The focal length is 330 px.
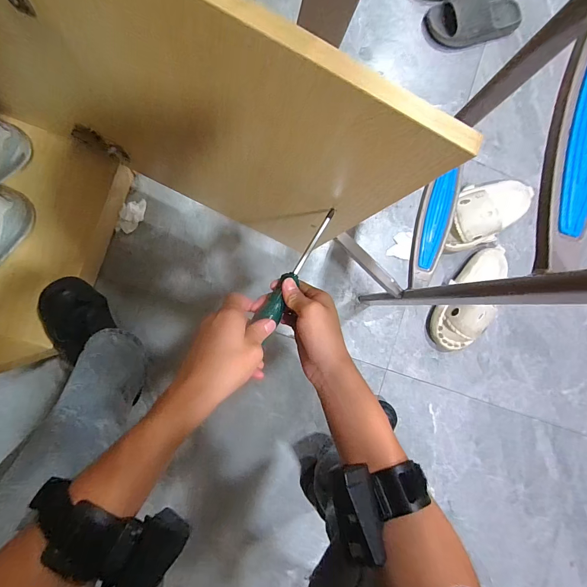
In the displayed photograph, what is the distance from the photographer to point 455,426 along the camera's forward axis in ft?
2.797

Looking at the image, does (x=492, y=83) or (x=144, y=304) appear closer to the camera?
(x=492, y=83)

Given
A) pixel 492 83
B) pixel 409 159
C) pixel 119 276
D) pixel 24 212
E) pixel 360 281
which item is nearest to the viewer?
pixel 409 159

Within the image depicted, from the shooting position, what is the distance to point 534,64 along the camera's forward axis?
417mm

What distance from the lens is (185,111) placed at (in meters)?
0.336

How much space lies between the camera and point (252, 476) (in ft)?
2.524

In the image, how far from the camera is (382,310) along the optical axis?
823mm

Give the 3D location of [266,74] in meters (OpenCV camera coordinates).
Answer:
(-0.019, -0.154, 0.230)

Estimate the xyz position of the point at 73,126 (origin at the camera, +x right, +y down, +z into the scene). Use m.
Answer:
(-0.358, -0.273, 0.529)

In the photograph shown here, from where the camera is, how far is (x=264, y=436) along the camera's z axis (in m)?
0.777

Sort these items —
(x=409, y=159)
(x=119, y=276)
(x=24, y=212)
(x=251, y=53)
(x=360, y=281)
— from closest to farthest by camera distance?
1. (x=251, y=53)
2. (x=409, y=159)
3. (x=24, y=212)
4. (x=119, y=276)
5. (x=360, y=281)

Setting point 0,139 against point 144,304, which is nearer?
point 0,139

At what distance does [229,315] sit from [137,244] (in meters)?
0.496

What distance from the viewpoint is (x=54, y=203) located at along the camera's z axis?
1.969ft

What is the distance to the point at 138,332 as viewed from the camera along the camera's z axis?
0.707 meters

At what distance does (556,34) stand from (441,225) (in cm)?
26.5

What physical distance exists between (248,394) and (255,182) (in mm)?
504

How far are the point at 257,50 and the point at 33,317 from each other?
2.042ft

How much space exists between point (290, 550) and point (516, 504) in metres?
0.576

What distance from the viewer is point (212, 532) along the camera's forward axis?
2.454 ft

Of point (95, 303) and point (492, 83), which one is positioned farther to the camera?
point (95, 303)

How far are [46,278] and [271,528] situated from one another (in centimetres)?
70.6

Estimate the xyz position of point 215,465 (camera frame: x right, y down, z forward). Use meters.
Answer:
(-0.173, 0.378, 0.748)
